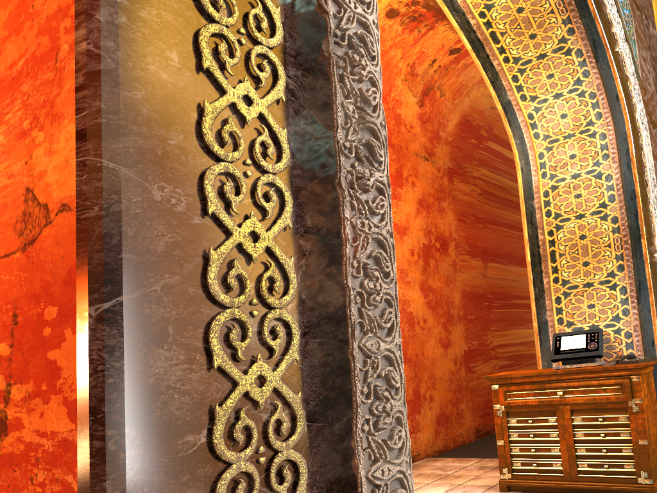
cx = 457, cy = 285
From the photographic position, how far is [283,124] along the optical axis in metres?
1.46

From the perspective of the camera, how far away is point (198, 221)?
1.21 metres

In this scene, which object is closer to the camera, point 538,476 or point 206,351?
point 206,351

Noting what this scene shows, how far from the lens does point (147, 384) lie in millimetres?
1068

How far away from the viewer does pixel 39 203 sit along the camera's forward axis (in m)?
1.15

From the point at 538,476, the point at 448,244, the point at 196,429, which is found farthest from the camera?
the point at 448,244

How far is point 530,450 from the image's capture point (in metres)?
4.79

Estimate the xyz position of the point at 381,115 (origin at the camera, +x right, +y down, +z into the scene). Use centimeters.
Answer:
(-25, -51, 165)

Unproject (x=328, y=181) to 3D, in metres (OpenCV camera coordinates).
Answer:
(-0.38, -0.30, 1.56)

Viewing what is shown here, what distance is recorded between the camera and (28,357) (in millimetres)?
1136

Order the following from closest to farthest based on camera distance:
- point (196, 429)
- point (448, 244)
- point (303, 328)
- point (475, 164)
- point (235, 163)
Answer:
point (196, 429) → point (235, 163) → point (303, 328) → point (448, 244) → point (475, 164)

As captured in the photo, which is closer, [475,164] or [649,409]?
[649,409]

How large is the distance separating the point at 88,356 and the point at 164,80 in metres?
0.60

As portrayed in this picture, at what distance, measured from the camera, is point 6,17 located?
131 centimetres

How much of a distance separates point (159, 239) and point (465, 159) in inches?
312

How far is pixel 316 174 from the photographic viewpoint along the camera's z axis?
1.53 m

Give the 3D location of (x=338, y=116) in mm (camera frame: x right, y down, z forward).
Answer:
(-341, -463, 1495)

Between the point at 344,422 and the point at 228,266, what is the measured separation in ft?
1.73

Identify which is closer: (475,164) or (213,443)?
(213,443)

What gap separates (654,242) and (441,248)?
3.51m

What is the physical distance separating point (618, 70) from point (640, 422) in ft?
9.84

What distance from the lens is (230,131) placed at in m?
1.30

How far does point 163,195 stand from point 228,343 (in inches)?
13.6
